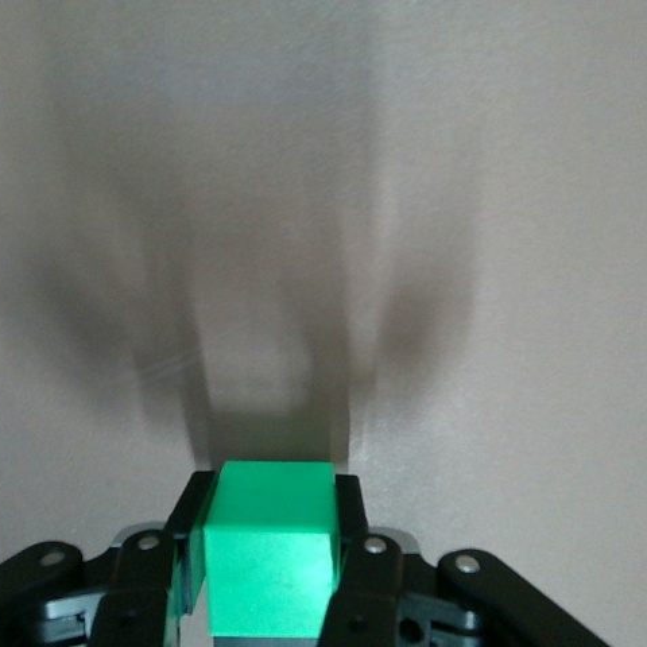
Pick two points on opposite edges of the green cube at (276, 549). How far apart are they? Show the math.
True size ≈ 3.1 cm
Endpoints: (205, 549), (337, 549)
Size in pixels = 337 - 205 = 132 px
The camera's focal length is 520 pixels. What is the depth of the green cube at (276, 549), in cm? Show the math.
Depth = focal length × true size / size in pixels = 520 × 3.1 / 132 = 12.2 cm
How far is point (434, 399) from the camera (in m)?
0.16
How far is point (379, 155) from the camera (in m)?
0.14
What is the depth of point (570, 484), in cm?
16.9
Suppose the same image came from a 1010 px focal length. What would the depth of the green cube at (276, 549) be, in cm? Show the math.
Depth = focal length × true size / size in pixels = 1010 × 3.1 / 132 = 23.7 cm
